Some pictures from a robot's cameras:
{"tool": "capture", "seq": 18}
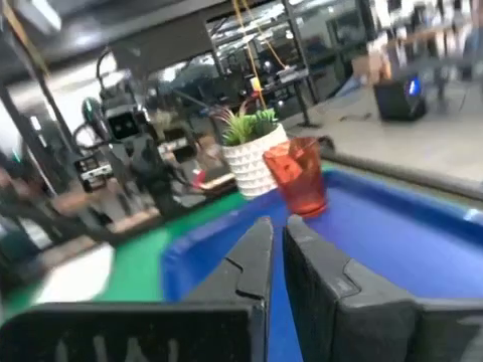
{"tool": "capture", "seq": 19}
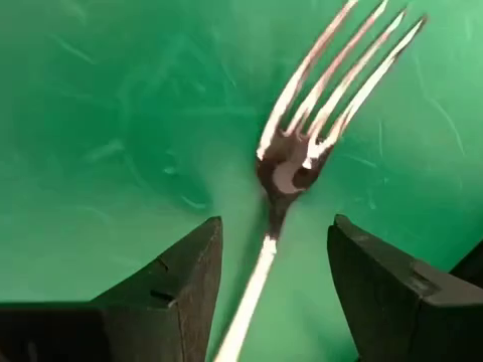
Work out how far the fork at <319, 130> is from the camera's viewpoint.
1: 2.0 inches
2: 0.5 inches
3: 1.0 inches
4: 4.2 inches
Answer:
4
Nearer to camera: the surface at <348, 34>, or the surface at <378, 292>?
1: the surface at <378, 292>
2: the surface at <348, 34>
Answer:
1
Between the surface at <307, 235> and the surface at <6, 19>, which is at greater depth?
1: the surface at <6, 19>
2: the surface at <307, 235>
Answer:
2
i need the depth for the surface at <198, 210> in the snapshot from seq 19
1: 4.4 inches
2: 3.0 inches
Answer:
1
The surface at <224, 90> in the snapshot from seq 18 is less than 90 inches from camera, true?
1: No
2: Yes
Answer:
1
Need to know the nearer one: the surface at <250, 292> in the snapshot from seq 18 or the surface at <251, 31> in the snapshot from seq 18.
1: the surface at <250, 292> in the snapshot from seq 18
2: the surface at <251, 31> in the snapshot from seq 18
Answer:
1
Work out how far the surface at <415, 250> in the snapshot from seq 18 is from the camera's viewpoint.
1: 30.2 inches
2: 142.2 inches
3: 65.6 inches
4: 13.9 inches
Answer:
4
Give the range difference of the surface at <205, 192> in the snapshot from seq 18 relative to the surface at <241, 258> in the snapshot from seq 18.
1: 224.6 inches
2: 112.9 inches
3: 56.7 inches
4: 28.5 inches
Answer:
4
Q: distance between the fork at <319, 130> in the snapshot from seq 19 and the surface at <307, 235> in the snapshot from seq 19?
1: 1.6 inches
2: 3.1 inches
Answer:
1
